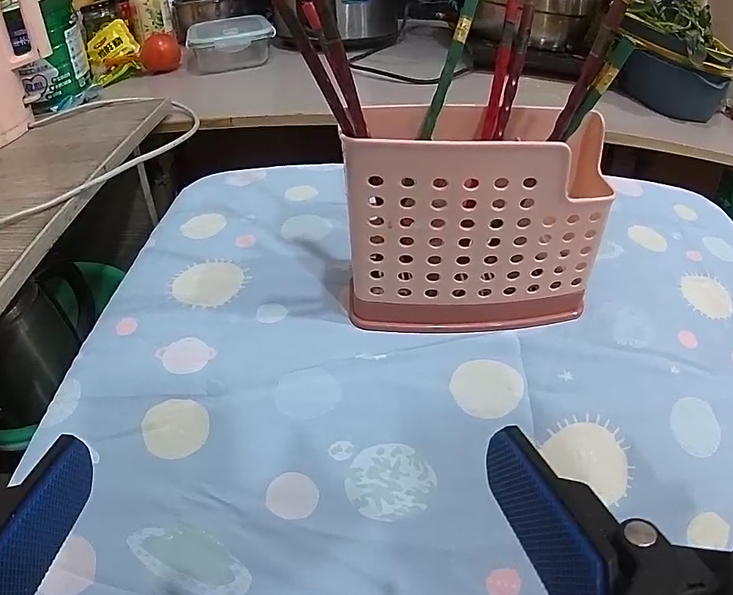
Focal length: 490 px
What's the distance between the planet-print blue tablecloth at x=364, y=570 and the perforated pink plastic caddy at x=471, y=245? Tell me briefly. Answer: Straight line: 20.3 centimetres.
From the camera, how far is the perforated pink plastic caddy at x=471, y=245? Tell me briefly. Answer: Estimated at 30.9 centimetres.
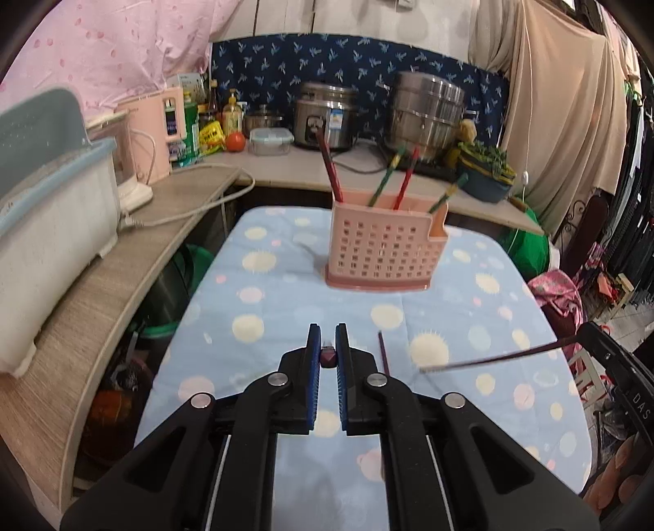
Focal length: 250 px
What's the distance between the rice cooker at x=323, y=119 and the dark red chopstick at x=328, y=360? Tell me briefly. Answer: Straight line: 86.2 centimetres.
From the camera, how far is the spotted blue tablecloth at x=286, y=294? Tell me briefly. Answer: Estimated at 38.6 centimetres.
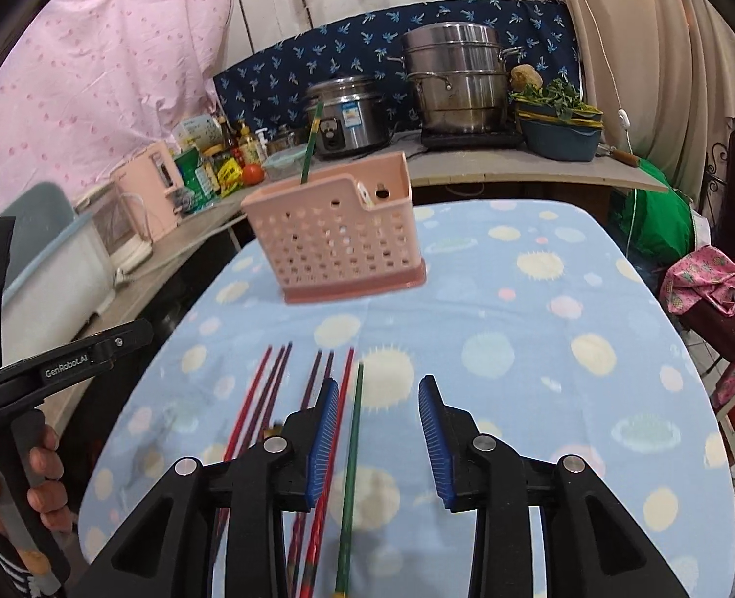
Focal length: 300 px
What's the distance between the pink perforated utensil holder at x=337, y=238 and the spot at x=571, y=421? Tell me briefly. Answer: Straight line: 28.2 centimetres.
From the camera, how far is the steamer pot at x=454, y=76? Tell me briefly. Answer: Estimated at 57.2 centimetres.
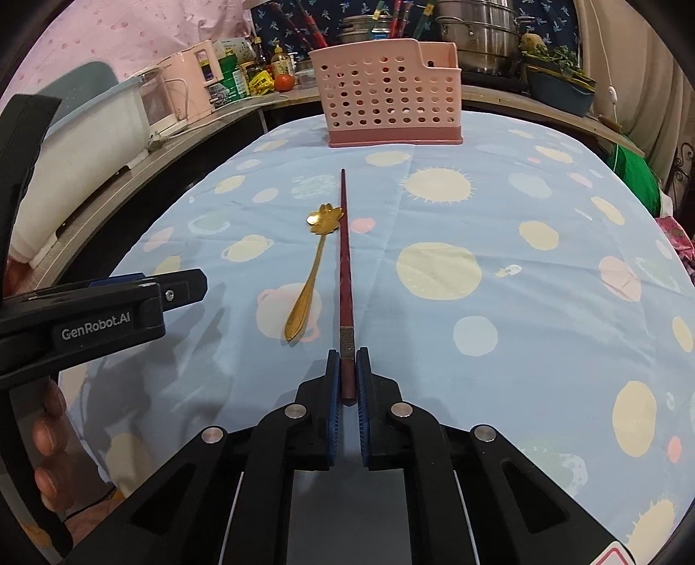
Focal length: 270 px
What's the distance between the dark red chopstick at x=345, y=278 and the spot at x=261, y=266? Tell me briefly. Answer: Straight line: 6.9 centimetres.
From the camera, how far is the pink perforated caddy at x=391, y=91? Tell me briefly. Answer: Estimated at 26.1 centimetres.
